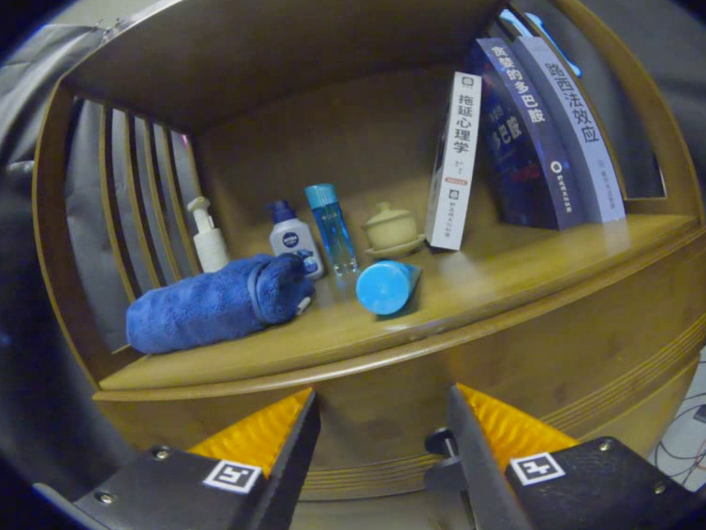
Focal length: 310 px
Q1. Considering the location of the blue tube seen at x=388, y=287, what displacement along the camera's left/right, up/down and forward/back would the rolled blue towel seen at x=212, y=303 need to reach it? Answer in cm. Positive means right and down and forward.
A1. [13.3, -1.7, -3.5]

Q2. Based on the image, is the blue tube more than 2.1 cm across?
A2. yes

